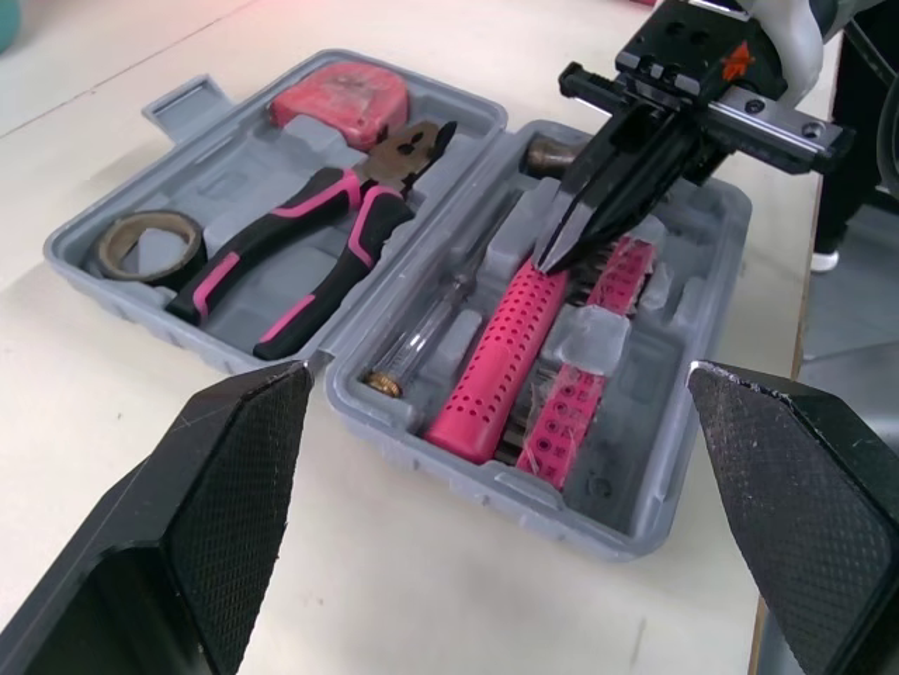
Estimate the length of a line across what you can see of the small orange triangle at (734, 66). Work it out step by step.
Physical size ~ 1.3 cm
Endpoints: (723, 78), (749, 51)
Apparent size = sqrt((749 - 723)**2 + (78 - 51)**2) = 37 px
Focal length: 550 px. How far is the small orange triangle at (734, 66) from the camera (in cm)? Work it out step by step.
Depth = focal length * physical size / apparent size = 550 * 1.3 / 37 = 19.3 cm
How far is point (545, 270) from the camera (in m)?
0.223
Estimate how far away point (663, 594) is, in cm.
17.4
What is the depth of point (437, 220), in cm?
24.2
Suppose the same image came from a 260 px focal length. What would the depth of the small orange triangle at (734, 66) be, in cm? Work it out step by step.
Depth = focal length * physical size / apparent size = 260 * 1.3 / 37 = 9.1 cm
